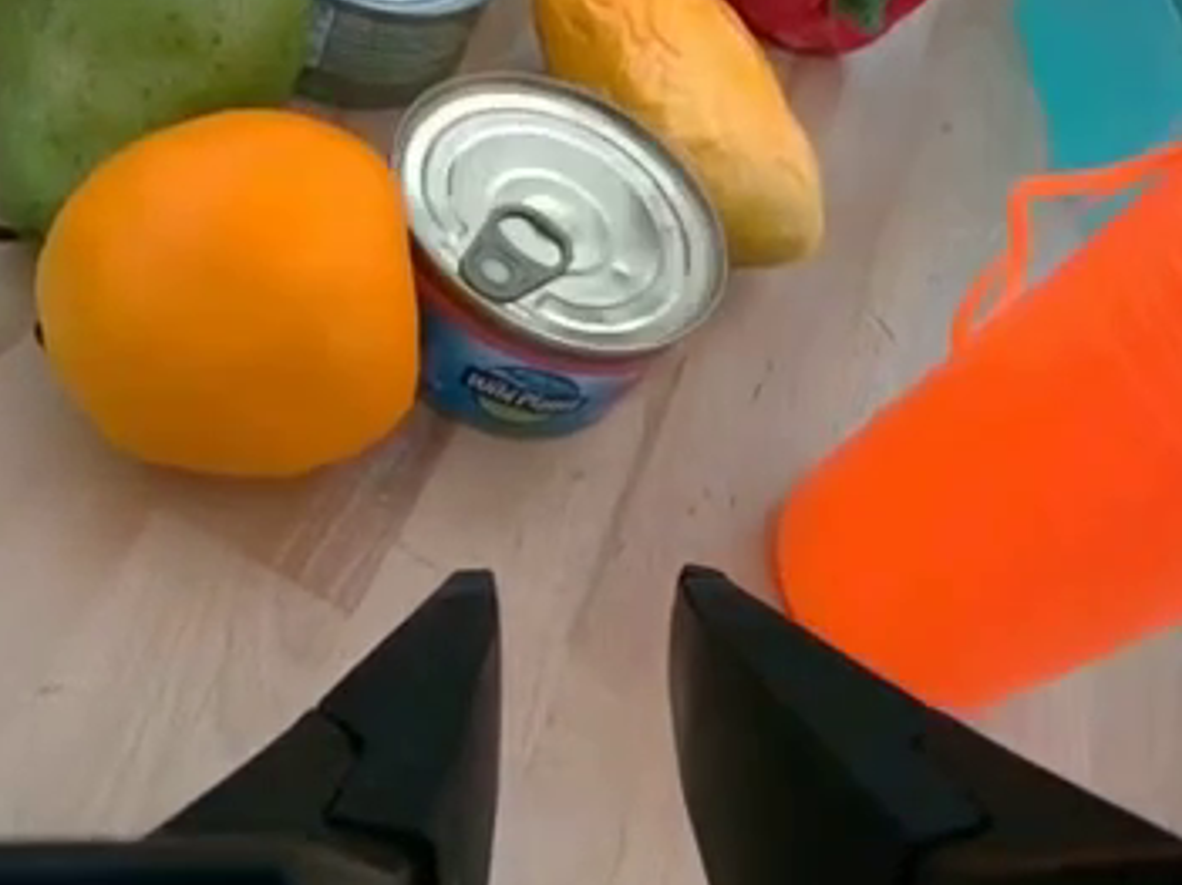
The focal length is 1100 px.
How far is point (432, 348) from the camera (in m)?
0.250
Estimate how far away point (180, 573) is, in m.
0.222
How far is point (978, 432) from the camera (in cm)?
21.8
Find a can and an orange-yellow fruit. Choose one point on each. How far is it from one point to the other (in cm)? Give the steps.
Can: pixel (560, 217), depth ~ 25.9 cm
Orange-yellow fruit: pixel (223, 284), depth ~ 18.7 cm
Gap across the image ~ 6.8 cm
Depth gap = 25.9 - 18.7 = 7.2 cm
Distance = sqrt(gap across the image**2 + depth gap**2) = sqrt(6.8**2 + 7.2**2) = 9.9 cm
